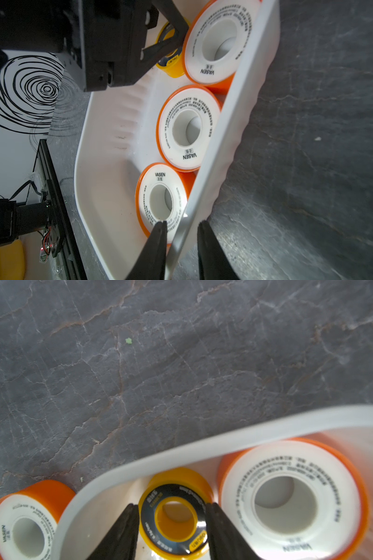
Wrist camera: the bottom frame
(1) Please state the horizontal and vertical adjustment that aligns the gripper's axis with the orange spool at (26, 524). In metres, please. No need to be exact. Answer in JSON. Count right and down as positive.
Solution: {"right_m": -0.13, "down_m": 0.05}
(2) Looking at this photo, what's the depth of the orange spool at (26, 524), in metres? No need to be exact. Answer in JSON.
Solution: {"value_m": 0.14}
